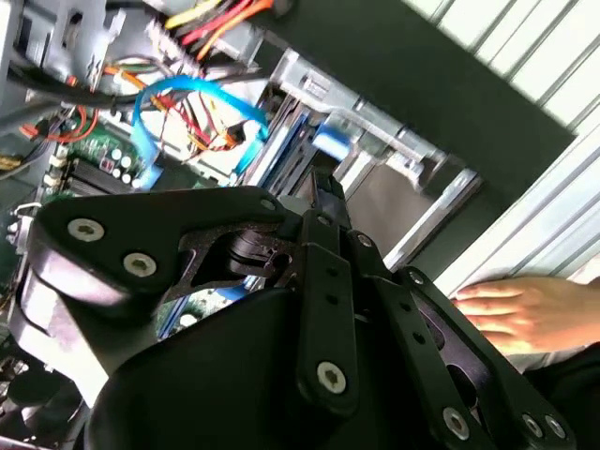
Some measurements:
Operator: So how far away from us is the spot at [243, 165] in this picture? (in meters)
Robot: 0.266m.
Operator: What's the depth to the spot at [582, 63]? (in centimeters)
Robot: 30.3cm.
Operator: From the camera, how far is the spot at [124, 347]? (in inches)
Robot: 2.7in.
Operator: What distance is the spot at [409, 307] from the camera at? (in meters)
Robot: 0.095m.
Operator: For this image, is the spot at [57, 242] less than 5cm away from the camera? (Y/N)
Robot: N.
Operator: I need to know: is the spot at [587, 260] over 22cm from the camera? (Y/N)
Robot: Y.
